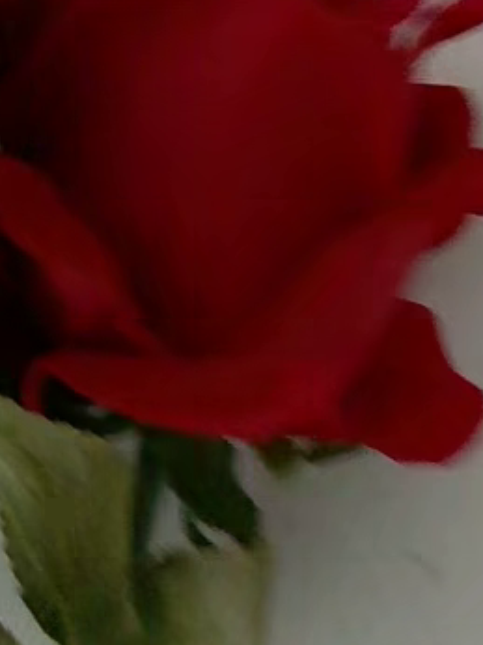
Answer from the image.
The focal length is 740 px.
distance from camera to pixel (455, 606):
13.3 cm
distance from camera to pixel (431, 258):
12.9 cm
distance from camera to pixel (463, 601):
13.3 cm
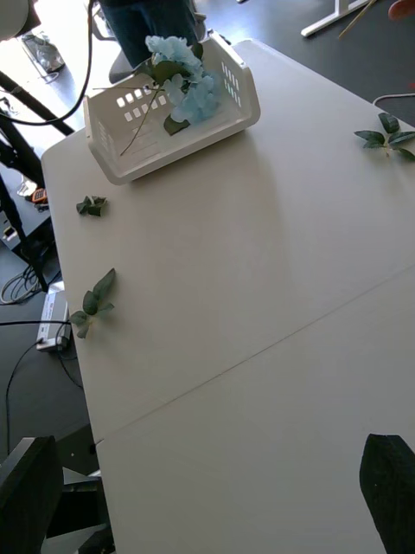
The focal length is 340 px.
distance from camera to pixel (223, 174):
71.0 cm
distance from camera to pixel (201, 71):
76.0 cm
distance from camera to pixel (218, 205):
66.6 cm
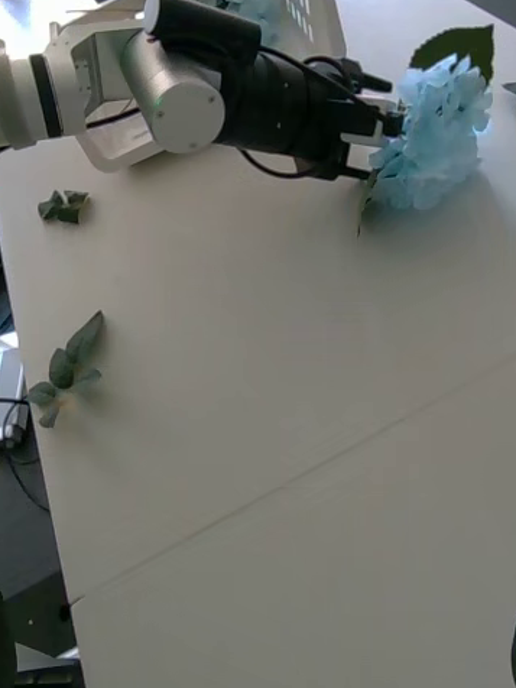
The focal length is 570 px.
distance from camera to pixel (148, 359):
60.0 cm
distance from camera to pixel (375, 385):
51.1 cm
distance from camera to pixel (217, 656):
43.5 cm
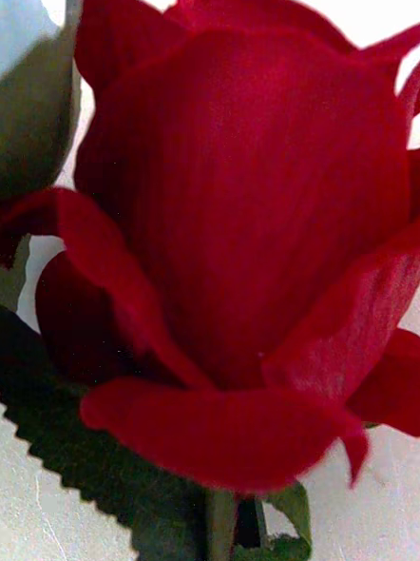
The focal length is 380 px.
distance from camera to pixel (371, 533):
10.4 cm
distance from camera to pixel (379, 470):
10.4 cm
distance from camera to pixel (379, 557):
10.5 cm
